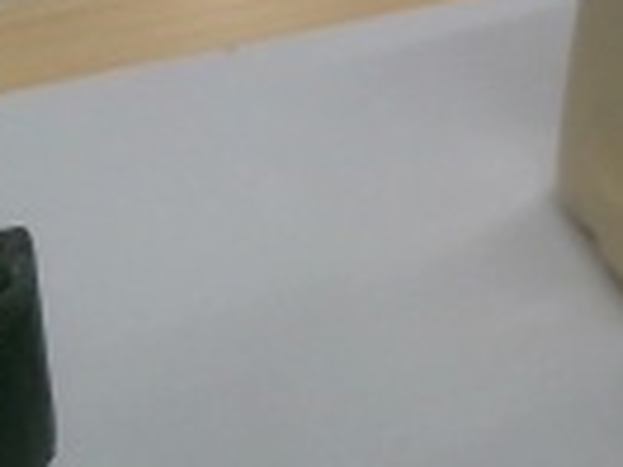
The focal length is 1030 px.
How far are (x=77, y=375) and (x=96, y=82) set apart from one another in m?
0.127

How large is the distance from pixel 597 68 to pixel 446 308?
7.8 cm

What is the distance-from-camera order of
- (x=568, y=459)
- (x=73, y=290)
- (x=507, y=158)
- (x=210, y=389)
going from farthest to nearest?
(x=507, y=158) → (x=73, y=290) → (x=210, y=389) → (x=568, y=459)

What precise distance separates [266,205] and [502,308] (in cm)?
8.1

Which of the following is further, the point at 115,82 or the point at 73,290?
the point at 115,82

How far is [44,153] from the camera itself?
344mm

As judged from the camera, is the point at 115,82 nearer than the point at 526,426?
No

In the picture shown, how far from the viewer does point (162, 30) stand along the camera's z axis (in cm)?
42.5

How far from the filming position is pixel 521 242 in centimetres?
30.3

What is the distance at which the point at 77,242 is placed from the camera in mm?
315

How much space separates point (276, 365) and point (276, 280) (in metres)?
0.031

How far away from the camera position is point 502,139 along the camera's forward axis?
33.5cm

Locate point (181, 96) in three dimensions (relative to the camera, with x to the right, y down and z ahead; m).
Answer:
(-0.044, -0.048, 0.360)

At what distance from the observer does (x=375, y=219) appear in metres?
0.313

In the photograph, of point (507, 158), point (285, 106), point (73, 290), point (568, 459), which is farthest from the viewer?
point (285, 106)

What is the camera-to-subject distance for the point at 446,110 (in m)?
0.347

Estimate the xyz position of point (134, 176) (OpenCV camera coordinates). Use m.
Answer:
(-0.056, -0.018, 0.333)

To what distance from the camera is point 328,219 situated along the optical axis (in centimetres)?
31.5

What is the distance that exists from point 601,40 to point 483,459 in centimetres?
10.9

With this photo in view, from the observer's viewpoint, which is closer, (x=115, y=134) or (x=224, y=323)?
(x=224, y=323)

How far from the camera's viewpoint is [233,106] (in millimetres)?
356

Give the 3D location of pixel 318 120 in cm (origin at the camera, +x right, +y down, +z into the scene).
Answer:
(0.3, -3.9, 34.8)

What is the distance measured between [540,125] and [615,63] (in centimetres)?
9.1
